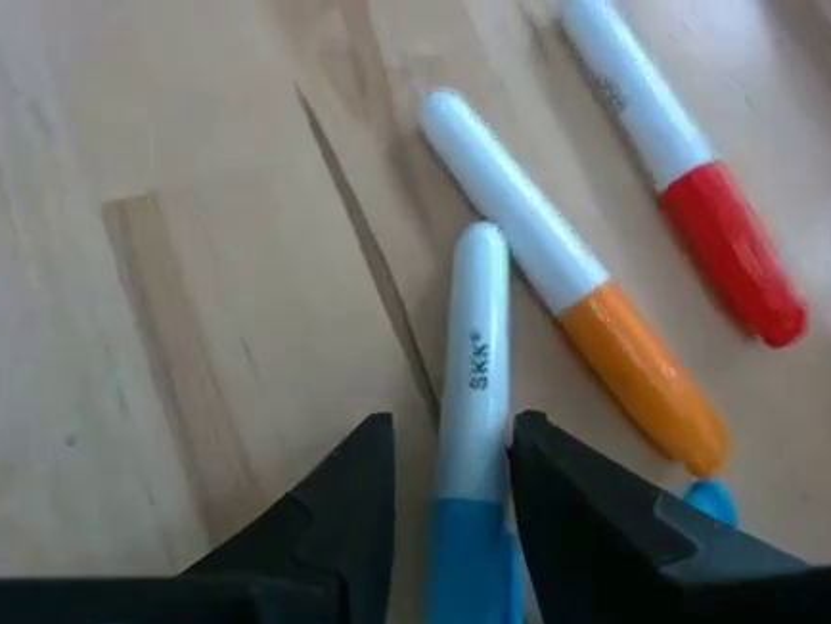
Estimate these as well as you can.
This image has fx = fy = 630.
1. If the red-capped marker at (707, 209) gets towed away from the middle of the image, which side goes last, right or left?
left
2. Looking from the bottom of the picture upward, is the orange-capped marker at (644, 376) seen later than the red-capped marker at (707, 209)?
no
